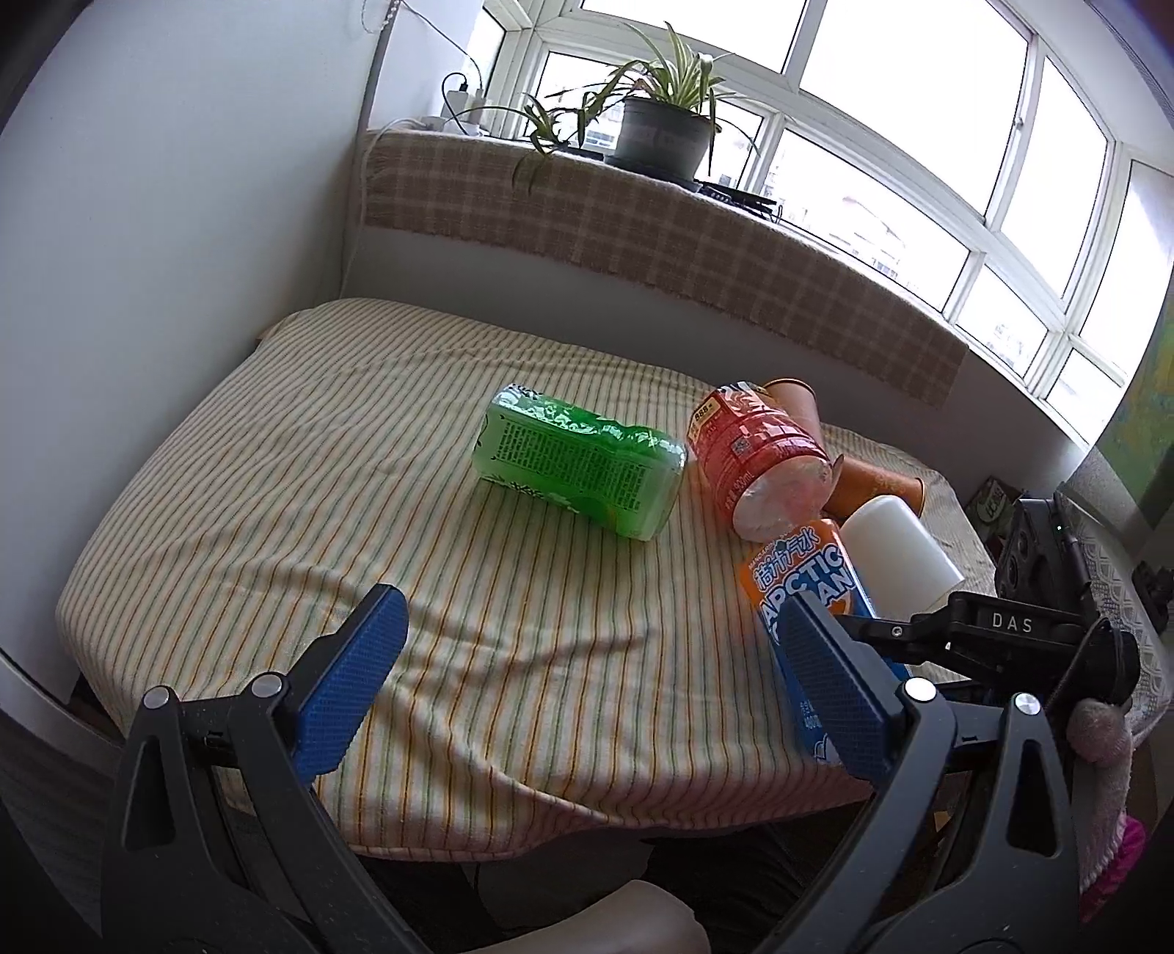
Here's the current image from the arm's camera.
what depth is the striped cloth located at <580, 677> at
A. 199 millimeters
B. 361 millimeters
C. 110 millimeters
A
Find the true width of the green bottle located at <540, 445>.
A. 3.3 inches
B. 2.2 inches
B
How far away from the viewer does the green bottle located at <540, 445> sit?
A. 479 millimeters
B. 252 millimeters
B
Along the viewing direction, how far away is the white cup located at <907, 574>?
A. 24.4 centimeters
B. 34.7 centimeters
A
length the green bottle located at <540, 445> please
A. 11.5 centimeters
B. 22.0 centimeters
A
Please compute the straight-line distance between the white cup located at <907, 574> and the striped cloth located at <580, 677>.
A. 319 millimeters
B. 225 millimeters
B
